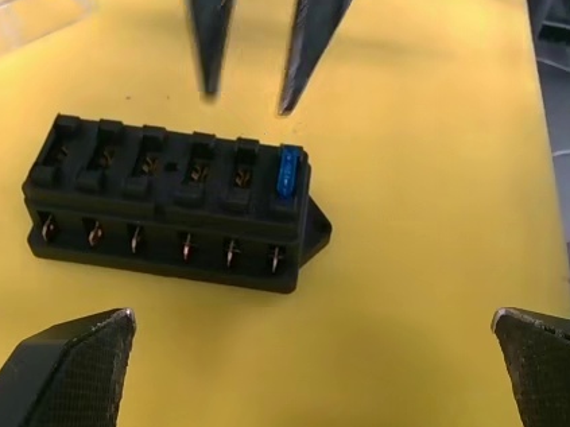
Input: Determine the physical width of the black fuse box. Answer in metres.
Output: 0.049 m
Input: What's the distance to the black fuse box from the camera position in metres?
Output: 0.170 m
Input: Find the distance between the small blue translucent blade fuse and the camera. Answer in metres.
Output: 0.170 m
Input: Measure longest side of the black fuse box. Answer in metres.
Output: 0.107 m
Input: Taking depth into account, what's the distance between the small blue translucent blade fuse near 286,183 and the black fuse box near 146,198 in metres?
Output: 0.046 m
